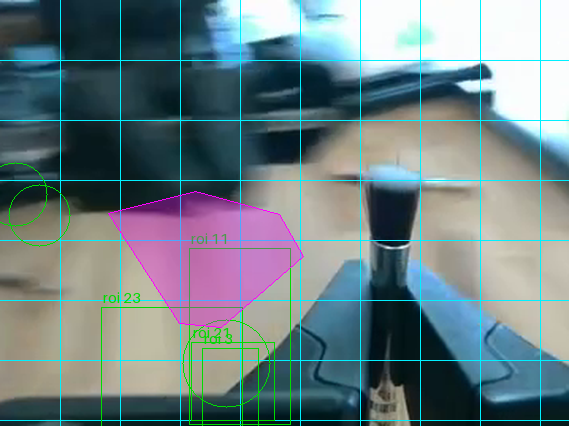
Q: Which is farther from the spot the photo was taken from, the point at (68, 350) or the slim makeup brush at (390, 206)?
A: the point at (68, 350)
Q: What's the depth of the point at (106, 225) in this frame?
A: 21.0 inches, roughly.
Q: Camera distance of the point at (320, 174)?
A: 20.9 inches or so.
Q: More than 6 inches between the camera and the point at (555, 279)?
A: yes
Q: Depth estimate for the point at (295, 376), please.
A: The depth is 2.4 inches.
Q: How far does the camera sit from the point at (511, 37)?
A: Looks like 111.6 inches.
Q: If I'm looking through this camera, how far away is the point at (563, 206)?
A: I'd say 16.4 inches.
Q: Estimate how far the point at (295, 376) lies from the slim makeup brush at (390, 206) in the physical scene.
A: That's roughly 1.5 inches.
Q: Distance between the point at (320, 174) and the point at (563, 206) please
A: Roughly 9.1 inches.
